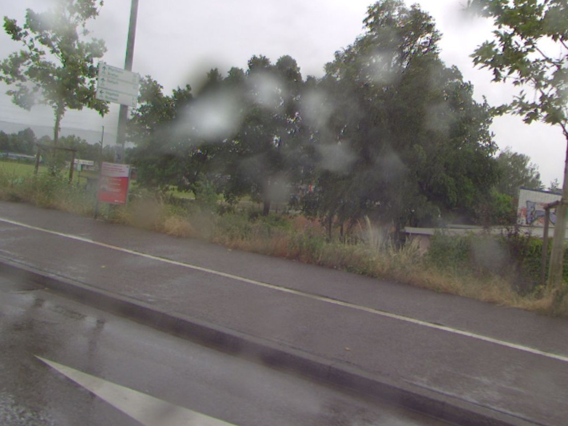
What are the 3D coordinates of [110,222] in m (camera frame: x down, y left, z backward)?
(0.18, 3.70, -12.67)

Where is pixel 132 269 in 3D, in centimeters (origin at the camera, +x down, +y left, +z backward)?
(74, 203, -798)

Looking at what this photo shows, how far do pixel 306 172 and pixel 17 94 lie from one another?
28465 millimetres

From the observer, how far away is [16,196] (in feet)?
48.8

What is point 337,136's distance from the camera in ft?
119

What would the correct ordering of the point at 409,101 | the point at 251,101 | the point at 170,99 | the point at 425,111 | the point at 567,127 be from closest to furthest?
1. the point at 567,127
2. the point at 425,111
3. the point at 409,101
4. the point at 251,101
5. the point at 170,99

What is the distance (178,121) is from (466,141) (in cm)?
2728

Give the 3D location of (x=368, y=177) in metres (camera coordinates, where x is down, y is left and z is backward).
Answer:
(-2.39, -5.90, -38.88)

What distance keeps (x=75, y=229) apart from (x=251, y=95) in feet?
114

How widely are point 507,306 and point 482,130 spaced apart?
165 feet

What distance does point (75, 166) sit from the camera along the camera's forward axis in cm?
1688

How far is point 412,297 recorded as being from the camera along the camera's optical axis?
7.82m

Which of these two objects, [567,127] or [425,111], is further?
[425,111]

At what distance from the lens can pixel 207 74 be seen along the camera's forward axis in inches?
2067

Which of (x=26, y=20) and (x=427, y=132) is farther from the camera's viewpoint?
(x=427, y=132)

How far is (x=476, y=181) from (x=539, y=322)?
52807 millimetres

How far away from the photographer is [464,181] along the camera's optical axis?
49895mm

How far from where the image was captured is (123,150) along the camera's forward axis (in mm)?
13264

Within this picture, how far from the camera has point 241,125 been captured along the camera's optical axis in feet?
143

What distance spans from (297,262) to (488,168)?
165ft

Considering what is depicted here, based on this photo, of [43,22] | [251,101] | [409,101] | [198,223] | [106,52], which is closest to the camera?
[198,223]

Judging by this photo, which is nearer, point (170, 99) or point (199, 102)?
point (199, 102)

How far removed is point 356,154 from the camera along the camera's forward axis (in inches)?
1432
